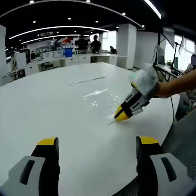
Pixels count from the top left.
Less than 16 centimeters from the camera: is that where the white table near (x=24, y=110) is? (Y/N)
N
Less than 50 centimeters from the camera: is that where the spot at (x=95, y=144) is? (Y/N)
Y
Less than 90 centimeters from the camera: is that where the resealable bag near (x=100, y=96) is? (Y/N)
Y
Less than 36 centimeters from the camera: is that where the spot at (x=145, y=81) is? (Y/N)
Y
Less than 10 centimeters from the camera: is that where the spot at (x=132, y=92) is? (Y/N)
N
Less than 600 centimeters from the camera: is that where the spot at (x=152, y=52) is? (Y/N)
Y
